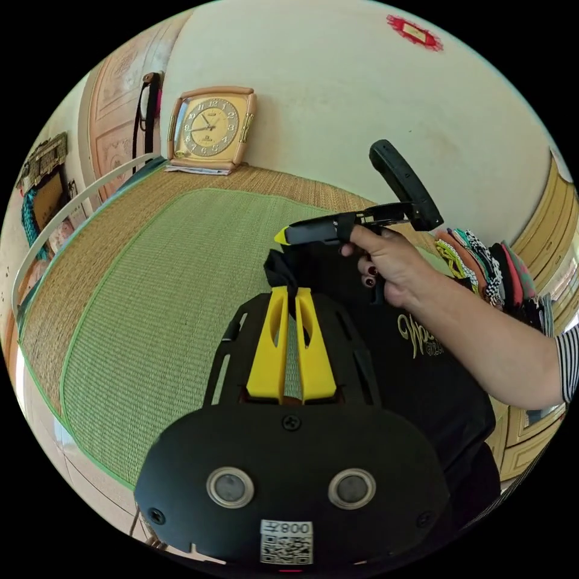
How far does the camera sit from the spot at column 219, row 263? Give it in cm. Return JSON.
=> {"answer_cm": 28.7}
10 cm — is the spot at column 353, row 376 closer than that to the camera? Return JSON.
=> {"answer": true}
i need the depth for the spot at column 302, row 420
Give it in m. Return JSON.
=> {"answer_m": 0.048}
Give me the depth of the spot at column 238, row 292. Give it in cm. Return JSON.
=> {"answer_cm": 26.4}
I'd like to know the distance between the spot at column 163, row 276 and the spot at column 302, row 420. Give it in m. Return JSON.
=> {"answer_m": 0.309}
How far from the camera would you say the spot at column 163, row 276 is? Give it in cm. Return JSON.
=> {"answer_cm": 24.3}
